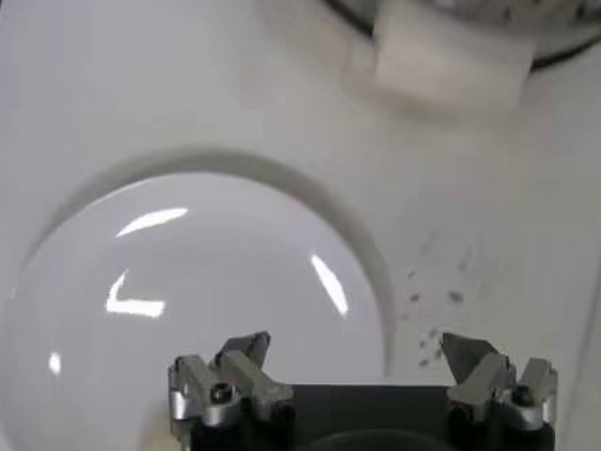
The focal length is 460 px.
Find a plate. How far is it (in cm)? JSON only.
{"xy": [191, 297], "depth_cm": 39.8}
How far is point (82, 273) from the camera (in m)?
0.374
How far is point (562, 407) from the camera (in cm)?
48.2
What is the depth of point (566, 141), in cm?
47.0
